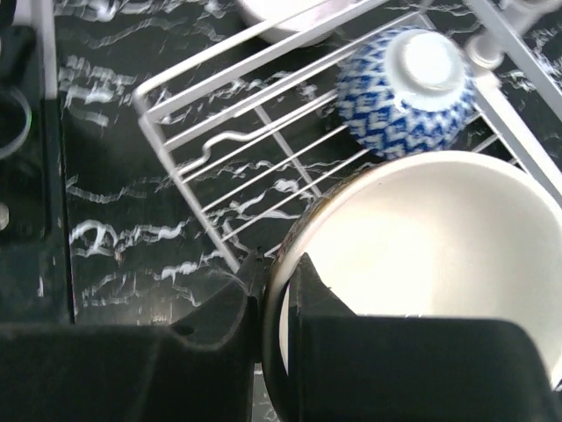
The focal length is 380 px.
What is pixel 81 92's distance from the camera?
13.59 inches

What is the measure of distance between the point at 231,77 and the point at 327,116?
0.447 feet

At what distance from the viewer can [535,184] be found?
0.119 m

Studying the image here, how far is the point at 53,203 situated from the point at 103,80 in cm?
11.8

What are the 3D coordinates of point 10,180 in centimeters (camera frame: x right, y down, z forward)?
(-22.0, -2.5, 32.0)

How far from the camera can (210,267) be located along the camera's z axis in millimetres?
323

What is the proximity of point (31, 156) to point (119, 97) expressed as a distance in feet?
0.288

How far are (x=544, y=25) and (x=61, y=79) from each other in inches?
19.94

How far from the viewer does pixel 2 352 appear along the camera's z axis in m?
0.033

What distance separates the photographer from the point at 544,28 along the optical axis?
0.413 metres

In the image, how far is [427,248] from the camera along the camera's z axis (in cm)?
16.4

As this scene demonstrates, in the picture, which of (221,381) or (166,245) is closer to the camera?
(221,381)

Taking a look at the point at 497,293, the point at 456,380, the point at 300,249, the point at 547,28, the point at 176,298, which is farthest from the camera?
the point at 547,28

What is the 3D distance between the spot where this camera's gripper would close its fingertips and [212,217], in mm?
192

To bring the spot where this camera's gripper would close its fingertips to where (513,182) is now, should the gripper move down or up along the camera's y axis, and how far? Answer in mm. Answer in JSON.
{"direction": "up", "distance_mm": 28}

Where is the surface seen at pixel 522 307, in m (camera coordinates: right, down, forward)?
(0.095, 0.038, 0.144)

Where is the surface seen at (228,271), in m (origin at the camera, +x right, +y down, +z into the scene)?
(-0.044, 0.051, 0.324)

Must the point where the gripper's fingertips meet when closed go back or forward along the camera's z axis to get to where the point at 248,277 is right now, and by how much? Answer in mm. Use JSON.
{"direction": "back", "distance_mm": 38}

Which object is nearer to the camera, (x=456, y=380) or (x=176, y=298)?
(x=456, y=380)

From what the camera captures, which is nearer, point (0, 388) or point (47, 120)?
point (0, 388)

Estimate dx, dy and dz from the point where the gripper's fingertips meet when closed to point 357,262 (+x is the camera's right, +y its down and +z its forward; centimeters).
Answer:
(3.3, 0.3, 1.3)

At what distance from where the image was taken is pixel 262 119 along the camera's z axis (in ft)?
1.166

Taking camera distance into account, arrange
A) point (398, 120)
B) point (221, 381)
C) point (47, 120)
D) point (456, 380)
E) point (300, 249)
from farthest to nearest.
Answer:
1. point (47, 120)
2. point (398, 120)
3. point (300, 249)
4. point (221, 381)
5. point (456, 380)

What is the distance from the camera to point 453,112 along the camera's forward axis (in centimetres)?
27.6

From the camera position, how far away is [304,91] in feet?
1.200

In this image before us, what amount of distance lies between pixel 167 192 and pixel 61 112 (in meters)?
0.118
